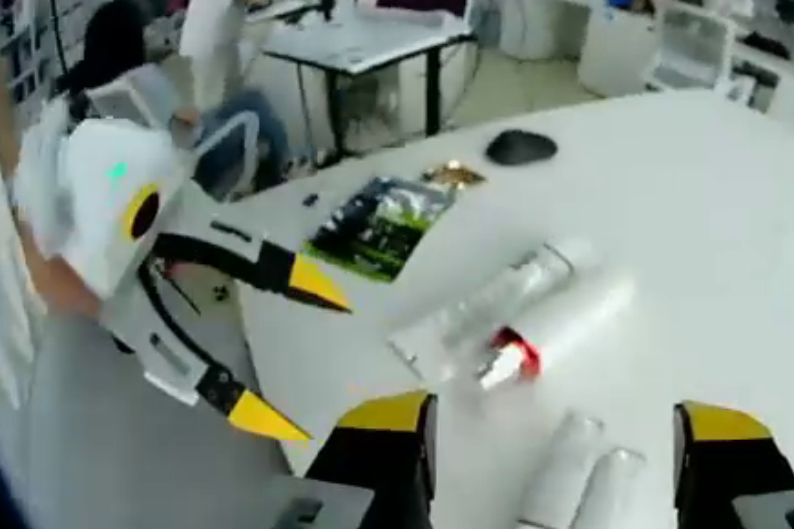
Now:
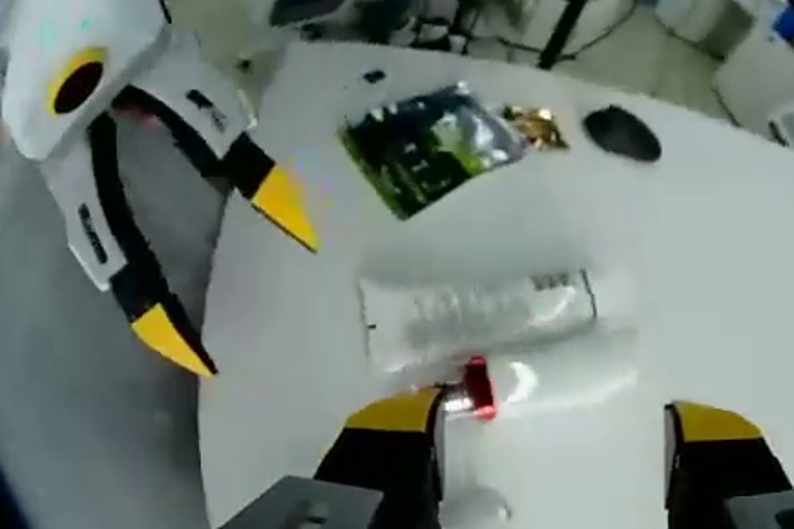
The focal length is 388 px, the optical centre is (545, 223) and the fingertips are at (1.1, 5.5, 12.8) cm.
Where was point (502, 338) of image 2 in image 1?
[511, 311]
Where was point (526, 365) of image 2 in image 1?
[539, 318]
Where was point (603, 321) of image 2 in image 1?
[579, 268]
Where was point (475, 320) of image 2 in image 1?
[485, 310]
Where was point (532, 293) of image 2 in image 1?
[515, 273]
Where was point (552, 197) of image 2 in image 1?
[493, 215]
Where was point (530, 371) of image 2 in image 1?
[544, 320]
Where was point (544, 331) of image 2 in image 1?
[537, 292]
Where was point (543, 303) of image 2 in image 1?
[526, 276]
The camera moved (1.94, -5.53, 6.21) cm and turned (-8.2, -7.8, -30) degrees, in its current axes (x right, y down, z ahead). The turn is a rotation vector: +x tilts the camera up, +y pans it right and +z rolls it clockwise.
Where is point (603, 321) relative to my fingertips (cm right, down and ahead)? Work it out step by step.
Match in image 1: (579, 268)
Lens distortion: small
With the camera's turn undone = (579, 268) rotated by (8.2, 7.8, 30) degrees = (617, 240)
Disparity in y = 240 - 321 = -81 px
Pixels from centre = 240 - 223 = 17 px
Depth = (focal length * move down - pixels from centre * move ahead) / disparity = (388 * (-5.53) - 17 * 6.21) / (-81) = (-2145.64 - 105.57) / (-81) = -2251.21 / (-81) = 27.8 cm
Right of the camera ≈ 4.2 cm
Down from the camera ≈ 7.3 cm
From the fingertips = (right, down, depth) - fingertips = (4.2, 7.3, 27.8) - (1.1, 5.5, 12.8) = (3.1, 1.8, 15.0) cm
Would closing now pinch that exact spot? no
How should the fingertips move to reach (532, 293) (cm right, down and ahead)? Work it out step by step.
Match in image 1: (515, 273)
Lens distortion: small
With the camera's turn undone = (515, 273) rotated by (8.2, 7.8, 30) degrees = (559, 212)
Disparity in y = 212 - 293 = -81 px
Pixels from centre = 212 - 223 = -11 px
Depth = (focal length * move down - pixels from centre * move ahead) / disparity = (388 * (-5.53) - (-11) * 6.21) / (-81) = (-2145.64 - (-68.31)) / (-81) = -2077.33 / (-81) = 25.6 cm
Right of the camera = (x - centre x) * depth / focal length = (532 - 545) * 25.6 / 388 = -0.9 cm
Down from the camera = (y - centre y) * depth / focal length = (293 - 223) * 25.6 / 388 = 4.6 cm
From the fingertips = (right, down, depth) - fingertips = (-0.9, 4.6, 25.6) - (1.1, 5.5, 12.8) = (-2.0, -0.9, 12.8) cm
Would closing now pinch that exact spot? no
